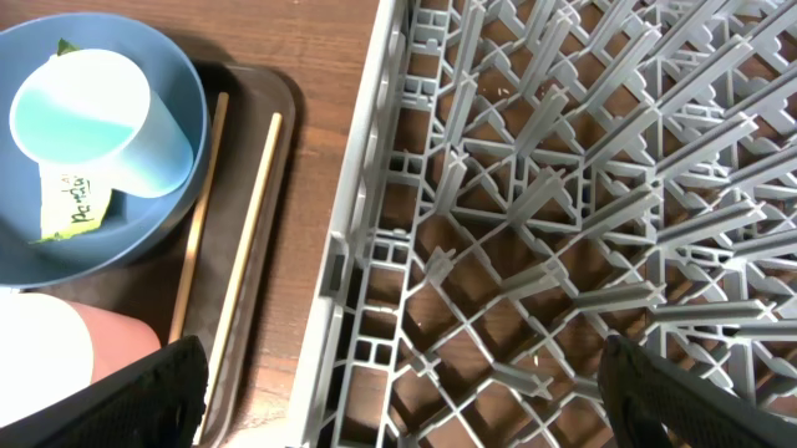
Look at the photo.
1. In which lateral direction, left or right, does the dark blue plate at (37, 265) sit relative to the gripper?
left
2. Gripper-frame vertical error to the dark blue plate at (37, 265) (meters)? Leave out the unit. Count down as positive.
0.067
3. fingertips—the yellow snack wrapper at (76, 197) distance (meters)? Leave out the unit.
0.305
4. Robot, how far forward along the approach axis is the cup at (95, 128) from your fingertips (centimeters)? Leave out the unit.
19.2
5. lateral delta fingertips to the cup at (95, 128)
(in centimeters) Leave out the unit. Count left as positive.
19.9
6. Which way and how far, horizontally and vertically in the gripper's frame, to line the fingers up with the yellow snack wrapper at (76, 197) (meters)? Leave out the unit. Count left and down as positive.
[0.231, 0.032]
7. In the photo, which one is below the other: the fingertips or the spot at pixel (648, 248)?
the fingertips
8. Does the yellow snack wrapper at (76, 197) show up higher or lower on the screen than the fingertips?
higher
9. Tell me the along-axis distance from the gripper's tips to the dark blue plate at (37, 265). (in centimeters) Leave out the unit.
15.9
